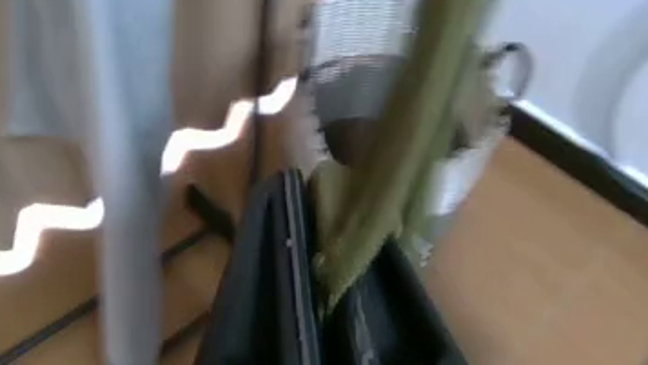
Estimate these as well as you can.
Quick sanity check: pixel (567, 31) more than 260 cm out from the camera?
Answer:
nope
